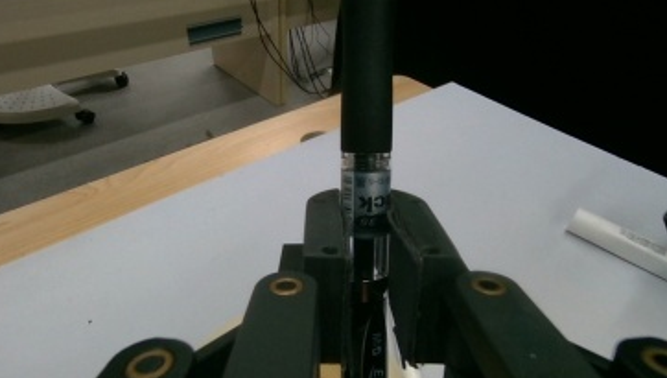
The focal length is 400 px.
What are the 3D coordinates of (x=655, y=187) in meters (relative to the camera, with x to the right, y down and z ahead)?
(0.354, -0.002, 0.449)

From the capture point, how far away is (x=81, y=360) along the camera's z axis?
10.03 inches

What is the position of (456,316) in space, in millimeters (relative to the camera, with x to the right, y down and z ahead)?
(22, 23, 72)

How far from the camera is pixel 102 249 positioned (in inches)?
12.86

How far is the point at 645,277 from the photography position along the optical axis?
0.346m

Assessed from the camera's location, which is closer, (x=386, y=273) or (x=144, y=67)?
(x=386, y=273)

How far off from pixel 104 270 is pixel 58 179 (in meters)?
1.222

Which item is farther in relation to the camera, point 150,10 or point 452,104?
point 150,10

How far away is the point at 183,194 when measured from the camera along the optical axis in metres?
0.385

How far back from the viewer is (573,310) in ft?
1.030

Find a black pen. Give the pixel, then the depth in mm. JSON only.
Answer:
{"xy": [367, 118], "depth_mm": 89}

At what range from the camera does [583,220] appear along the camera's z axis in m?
0.366

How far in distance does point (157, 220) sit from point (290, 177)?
135mm

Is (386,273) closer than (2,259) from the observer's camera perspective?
Yes

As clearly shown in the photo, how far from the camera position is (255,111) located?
5.638ft

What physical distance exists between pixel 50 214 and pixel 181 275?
176mm

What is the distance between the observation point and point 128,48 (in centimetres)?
125.0

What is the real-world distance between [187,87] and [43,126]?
0.600 meters
